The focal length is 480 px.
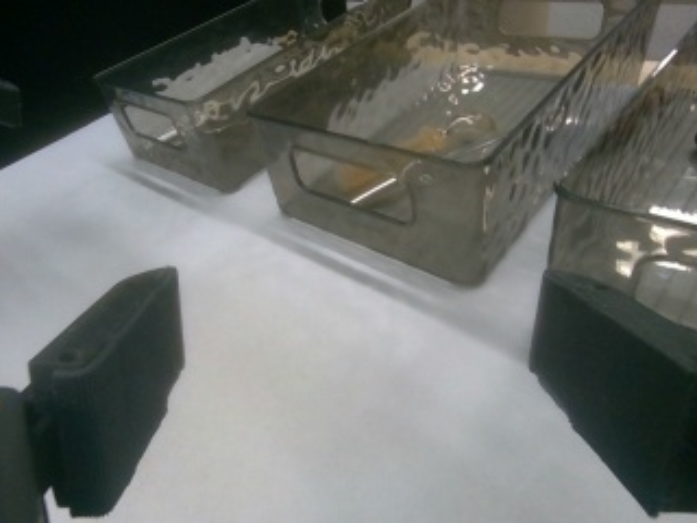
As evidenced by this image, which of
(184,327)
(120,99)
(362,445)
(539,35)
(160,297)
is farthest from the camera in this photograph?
(539,35)

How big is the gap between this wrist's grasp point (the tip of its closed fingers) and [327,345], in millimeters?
133

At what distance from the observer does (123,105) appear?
0.379m

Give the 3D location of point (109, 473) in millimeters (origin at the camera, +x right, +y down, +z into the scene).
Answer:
(-36, 32, 68)

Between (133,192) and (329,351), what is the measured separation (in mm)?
246

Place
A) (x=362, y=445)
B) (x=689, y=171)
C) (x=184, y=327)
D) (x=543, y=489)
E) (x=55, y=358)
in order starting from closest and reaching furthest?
1. (x=55, y=358)
2. (x=543, y=489)
3. (x=362, y=445)
4. (x=184, y=327)
5. (x=689, y=171)

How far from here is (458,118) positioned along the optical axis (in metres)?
0.350

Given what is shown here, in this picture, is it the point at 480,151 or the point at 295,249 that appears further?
the point at 480,151

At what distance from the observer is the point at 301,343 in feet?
0.800

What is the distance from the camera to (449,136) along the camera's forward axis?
344mm

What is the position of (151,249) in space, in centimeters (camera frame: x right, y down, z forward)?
(-13.8, -0.8, 32.2)

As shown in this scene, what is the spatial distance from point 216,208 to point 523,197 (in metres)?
0.211

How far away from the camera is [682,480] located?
0.065 metres

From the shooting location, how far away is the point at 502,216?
0.239 m

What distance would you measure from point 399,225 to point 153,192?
22.7 cm

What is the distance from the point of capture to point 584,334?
80mm

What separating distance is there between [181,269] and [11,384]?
0.375 feet

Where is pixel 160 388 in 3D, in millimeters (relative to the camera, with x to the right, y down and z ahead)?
(-35, 24, 86)

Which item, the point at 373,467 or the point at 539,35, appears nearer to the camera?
the point at 373,467

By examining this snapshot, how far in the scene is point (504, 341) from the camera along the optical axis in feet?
0.748

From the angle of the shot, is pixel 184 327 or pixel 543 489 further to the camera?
pixel 184 327

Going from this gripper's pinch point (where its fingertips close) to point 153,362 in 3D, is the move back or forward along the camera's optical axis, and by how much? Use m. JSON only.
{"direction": "back", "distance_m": 0.030}

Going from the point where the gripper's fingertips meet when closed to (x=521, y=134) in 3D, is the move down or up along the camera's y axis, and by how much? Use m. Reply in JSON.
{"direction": "up", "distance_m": 0.065}

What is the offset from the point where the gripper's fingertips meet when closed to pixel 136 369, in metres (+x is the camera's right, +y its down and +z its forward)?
(-0.035, 0.011, -0.037)

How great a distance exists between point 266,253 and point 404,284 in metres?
0.092

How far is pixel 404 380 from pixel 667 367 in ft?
0.531

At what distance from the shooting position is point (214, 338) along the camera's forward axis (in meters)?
0.254
